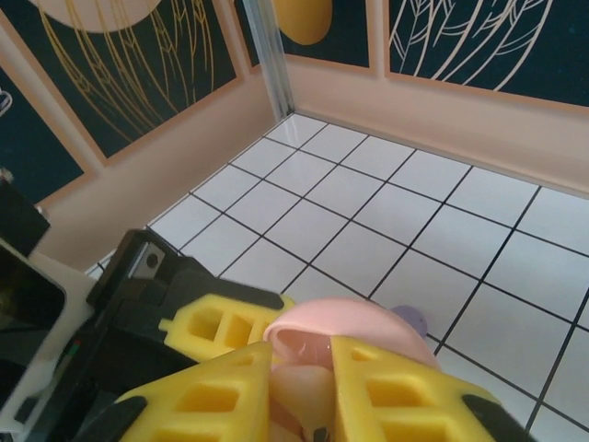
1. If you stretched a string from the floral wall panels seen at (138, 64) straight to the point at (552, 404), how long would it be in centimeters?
roughly 72.2 centimeters
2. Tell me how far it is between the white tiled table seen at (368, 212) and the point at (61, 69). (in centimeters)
roughly 50.5 centimeters
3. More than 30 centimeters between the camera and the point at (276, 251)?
yes
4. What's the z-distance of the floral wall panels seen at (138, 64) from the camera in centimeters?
roughly 60.5 centimeters
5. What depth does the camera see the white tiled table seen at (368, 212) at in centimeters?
roughly 56.4 centimeters
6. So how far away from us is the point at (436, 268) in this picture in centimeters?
roughly 47.2 centimeters
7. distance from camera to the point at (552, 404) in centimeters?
roughly 34.6 centimeters
